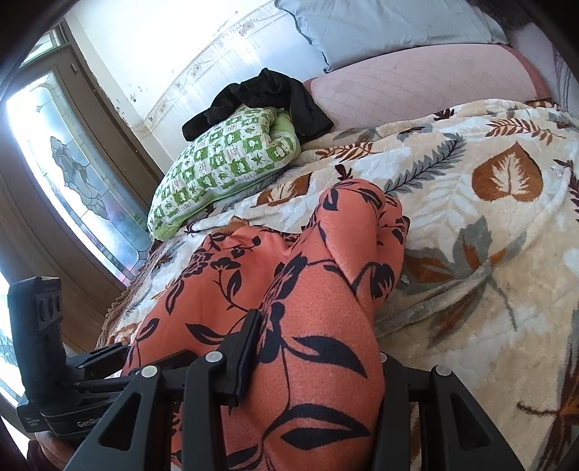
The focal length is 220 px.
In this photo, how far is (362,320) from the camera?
79mm

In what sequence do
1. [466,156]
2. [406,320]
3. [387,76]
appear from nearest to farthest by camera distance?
[406,320] → [466,156] → [387,76]

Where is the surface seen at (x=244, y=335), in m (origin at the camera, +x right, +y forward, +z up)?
(-0.022, 0.092, -0.035)

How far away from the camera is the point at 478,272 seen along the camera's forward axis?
0.135 metres

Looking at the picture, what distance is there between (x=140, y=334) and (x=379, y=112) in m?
0.569

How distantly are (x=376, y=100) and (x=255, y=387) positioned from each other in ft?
1.811

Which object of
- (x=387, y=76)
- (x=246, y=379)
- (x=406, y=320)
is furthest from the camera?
(x=387, y=76)

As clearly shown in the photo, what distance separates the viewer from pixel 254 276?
0.667 ft

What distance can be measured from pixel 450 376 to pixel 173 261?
56.9 centimetres

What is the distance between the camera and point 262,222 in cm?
39.0

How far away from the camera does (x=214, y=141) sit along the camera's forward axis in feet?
1.537

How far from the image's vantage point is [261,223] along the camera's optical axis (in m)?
0.392

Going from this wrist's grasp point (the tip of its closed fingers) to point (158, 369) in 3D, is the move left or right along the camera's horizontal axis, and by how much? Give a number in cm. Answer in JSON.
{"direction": "left", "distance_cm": 5.5}

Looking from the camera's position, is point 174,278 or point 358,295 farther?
point 174,278

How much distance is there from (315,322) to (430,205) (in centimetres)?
22.7

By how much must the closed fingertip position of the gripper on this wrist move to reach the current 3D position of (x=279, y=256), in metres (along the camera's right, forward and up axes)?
(-0.014, 0.088, 0.035)

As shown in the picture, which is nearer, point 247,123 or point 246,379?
point 246,379

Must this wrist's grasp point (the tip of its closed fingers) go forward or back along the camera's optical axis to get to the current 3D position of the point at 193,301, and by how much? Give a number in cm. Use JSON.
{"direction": "forward", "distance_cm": 4.4}

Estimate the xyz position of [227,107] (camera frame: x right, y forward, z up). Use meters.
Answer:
(-0.185, 0.501, 0.412)

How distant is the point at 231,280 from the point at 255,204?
0.284 meters

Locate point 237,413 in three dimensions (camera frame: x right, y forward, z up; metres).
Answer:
(-0.022, 0.070, -0.063)

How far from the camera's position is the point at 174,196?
51.4cm

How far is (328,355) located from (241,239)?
19.8cm

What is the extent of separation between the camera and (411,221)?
223mm

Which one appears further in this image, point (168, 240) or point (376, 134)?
point (168, 240)

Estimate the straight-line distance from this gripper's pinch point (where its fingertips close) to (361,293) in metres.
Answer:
0.054

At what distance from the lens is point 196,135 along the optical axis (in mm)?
548
